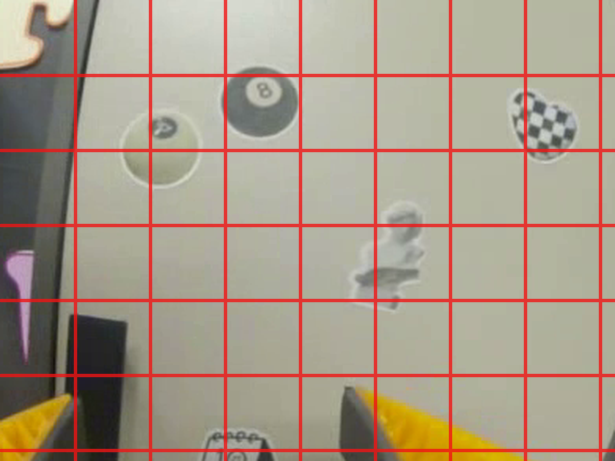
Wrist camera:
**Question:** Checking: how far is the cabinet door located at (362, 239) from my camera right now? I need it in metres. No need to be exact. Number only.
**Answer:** 0.26

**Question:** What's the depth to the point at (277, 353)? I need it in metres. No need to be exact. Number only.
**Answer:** 0.25

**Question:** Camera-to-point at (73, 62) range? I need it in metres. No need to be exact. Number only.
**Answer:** 0.26

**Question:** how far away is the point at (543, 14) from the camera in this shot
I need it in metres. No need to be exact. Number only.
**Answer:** 0.28

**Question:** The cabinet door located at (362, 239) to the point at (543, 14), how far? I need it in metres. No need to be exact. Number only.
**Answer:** 0.20

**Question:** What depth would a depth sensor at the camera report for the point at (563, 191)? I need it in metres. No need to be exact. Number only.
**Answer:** 0.27

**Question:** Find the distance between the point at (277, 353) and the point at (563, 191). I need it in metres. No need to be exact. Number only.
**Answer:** 0.19

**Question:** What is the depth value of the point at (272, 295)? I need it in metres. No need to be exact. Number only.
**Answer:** 0.25

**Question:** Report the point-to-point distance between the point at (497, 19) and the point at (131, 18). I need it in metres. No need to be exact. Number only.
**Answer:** 0.22

